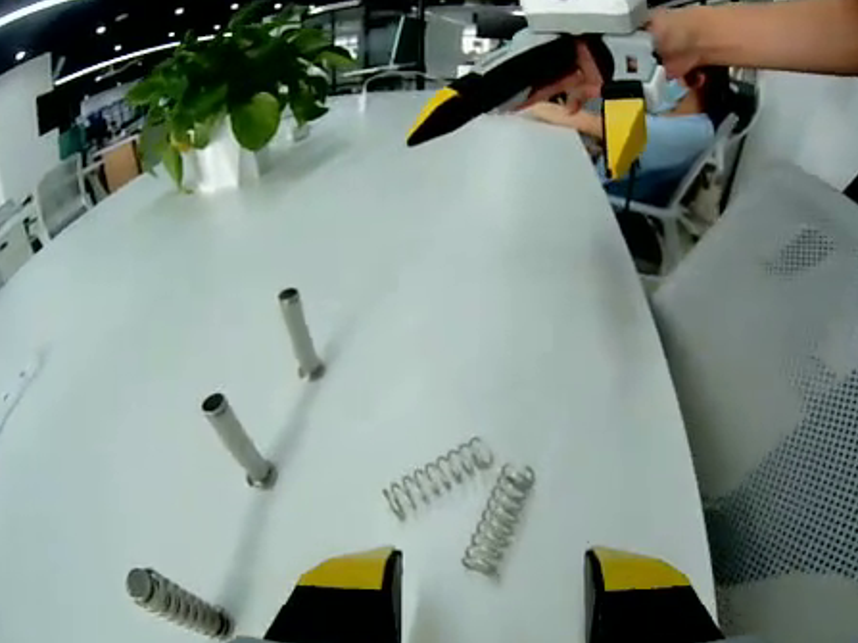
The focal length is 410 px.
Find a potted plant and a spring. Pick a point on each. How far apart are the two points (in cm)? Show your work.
Potted plant: at (217, 100), depth ≈ 35.4 cm
Spring: at (469, 457), depth ≈ 19.7 cm
Gap in the image plane ≈ 53.1 cm
Depth gap = 35.4 - 19.7 = 15.7 cm
Straight-line distance = sqrt(gap in the image plane^2 + depth gap^2) = sqrt(53.1^2 + 15.7^2) = 55.4 cm
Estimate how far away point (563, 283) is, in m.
0.31
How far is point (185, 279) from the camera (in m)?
0.31
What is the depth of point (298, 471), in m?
0.18
